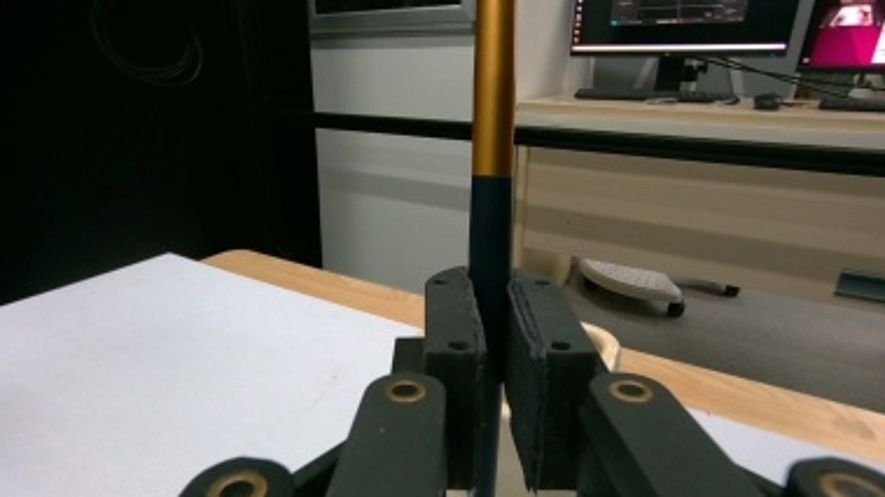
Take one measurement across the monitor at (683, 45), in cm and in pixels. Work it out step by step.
Physical size ≈ 60.5 cm
Edge pixels: (570, 45), (788, 45)
Apparent size = 788 − 570 = 218 px
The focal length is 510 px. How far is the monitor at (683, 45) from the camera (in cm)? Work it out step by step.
Distance from the camera = focal length × physical size / apparent size = 510 × 60.5 / 218 = 141.5 cm
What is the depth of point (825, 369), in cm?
154.7
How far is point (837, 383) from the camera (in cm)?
148.0
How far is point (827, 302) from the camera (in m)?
1.172
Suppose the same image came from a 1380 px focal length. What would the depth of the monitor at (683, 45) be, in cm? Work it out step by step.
Distance from the camera = focal length × physical size / apparent size = 1380 × 60.5 / 218 = 383.0 cm
